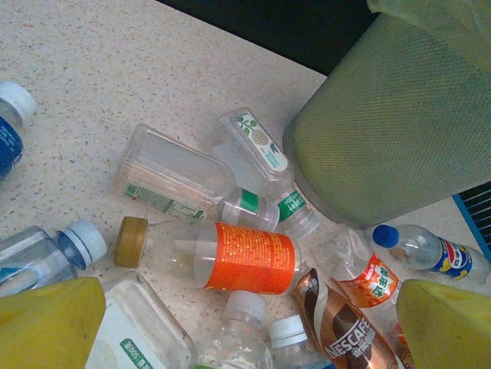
[request] Find x, y, z, in cm, such that the blue-labelled white-capped bottle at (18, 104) is at the fingertip point plus (x, y, z) along the camera axes x right, y down, z forward.
[reply] [-17.6, -9.5, 13.4]
[request] Position of the orange label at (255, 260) w.r.t. the fingertips, camera axes x right, y down, z forward, in cm.
[reply] [0.7, 3.0, 15.7]
